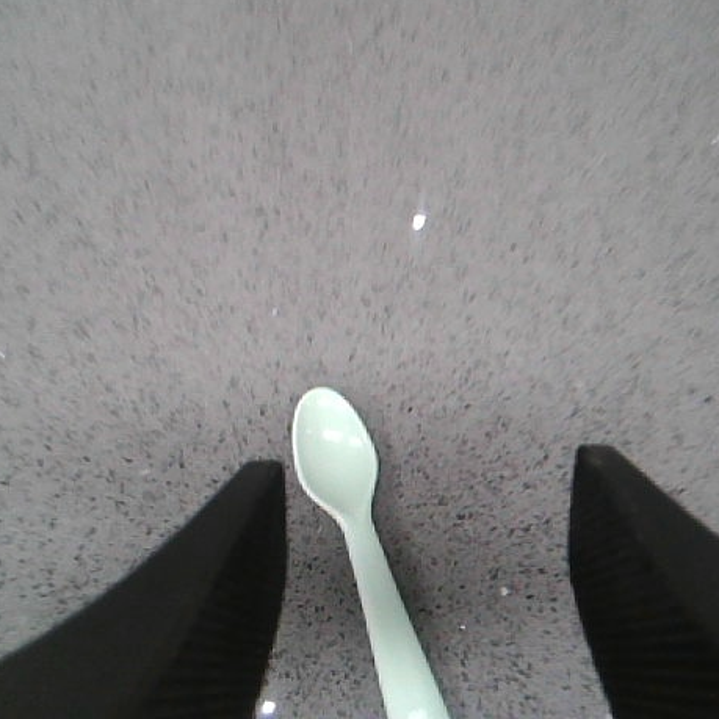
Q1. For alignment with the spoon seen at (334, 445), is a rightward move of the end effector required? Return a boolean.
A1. False

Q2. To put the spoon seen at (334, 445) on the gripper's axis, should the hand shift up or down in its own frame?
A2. Down

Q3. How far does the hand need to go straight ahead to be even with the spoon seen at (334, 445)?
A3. 0.178 m

